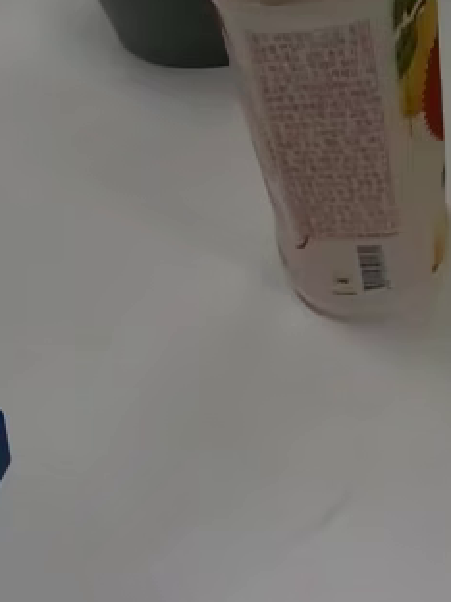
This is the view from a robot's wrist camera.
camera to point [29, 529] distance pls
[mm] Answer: 270
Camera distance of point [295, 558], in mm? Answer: 243
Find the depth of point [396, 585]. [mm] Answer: 232
